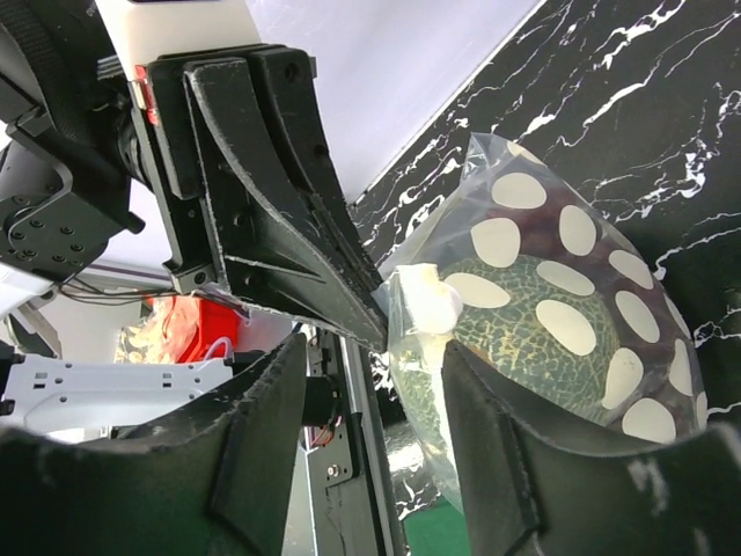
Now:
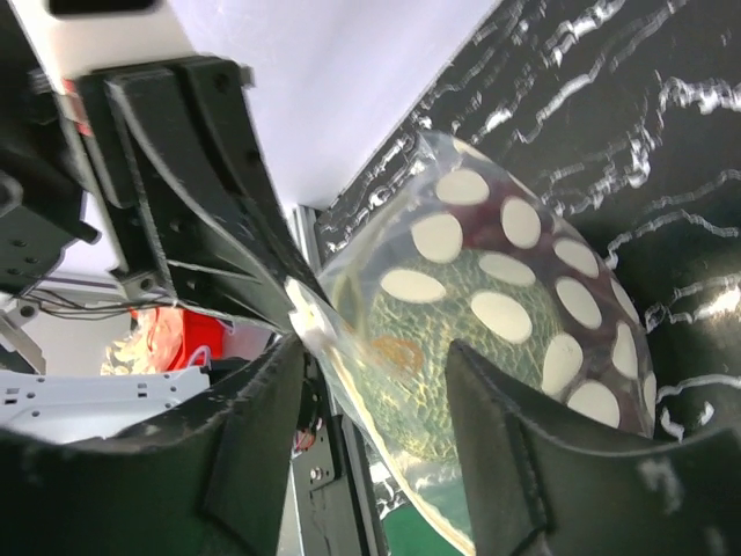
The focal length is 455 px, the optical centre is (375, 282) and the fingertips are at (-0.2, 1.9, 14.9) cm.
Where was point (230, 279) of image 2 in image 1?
[289, 276]
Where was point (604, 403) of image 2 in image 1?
[659, 420]
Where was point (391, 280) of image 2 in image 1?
[452, 283]
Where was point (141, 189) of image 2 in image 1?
[204, 180]
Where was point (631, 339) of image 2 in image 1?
[686, 356]
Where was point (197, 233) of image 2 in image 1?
[255, 227]
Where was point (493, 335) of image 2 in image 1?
[555, 344]
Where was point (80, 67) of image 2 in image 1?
[151, 53]
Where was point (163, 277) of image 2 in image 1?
[218, 271]
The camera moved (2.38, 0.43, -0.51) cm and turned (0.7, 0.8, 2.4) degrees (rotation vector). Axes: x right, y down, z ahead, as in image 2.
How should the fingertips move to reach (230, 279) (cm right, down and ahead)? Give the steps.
In image 1: (289, 276)
Lens distortion: small
Without the rotation = (289, 276) rotated by (-0.7, -0.8, -2.4) degrees = (282, 285)
Parallax in x = 282 - 230 = 52 px
Pixels from centre = 282 - 375 = -93 px
Depth = (focal length * move right - pixels from centre * move ahead) / parallax = (455 * 2.38 - (-93) * (-0.51)) / 52 = (1082.9 - 47.43) / 52 = 1035.47 / 52 = 19.9 cm
Right of the camera = (x - centre x) * depth / focal length = (230 - 375) * 19.9 / 455 = -6.3 cm
Down from the camera = (y - centre y) * depth / focal length = (279 - 282) * 19.9 / 455 = -0.1 cm
From the fingertips = (right, down, depth) - fingertips = (-6.3, -0.1, 19.9) - (-0.2, 1.9, 14.9) = (-6.1, -2.0, 5.0) cm
Between the fingers? no
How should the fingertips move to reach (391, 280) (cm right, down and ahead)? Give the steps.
In image 1: (452, 283)
Lens distortion: small
Without the rotation = (452, 283) rotated by (-0.7, -0.8, -2.4) degrees = (446, 285)
Parallax in x = 446 - 391 = 55 px
Pixels from centre = 446 - 375 = 71 px
Depth = (focal length * move right - pixels from centre * move ahead) / parallax = (455 * 2.38 - 71 * (-0.51)) / 55 = (1082.9 - (-36.21)) / 55 = 1119.11 / 55 = 20.3 cm
Right of the camera = (x - centre x) * depth / focal length = (391 - 375) * 20.3 / 455 = 0.7 cm
Down from the camera = (y - centre y) * depth / focal length = (280 - 282) * 20.3 / 455 = -0.1 cm
From the fingertips = (right, down, depth) - fingertips = (0.7, -0.1, 20.3) - (-0.2, 1.9, 14.9) = (0.9, -2.0, 5.4) cm
Between the fingers? no
